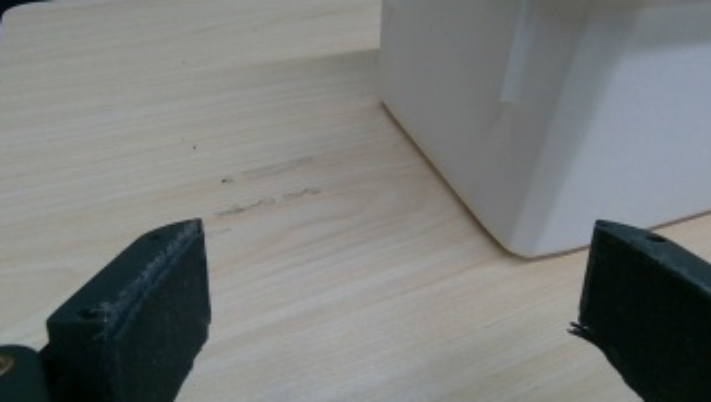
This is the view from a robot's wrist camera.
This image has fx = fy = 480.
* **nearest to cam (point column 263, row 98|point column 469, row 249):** point column 469, row 249
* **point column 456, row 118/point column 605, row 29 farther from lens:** point column 456, row 118
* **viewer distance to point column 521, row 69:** 183 mm
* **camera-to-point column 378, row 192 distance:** 254 mm
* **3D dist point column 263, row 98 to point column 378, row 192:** 114 mm
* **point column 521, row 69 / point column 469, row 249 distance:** 85 mm
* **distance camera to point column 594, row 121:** 173 mm
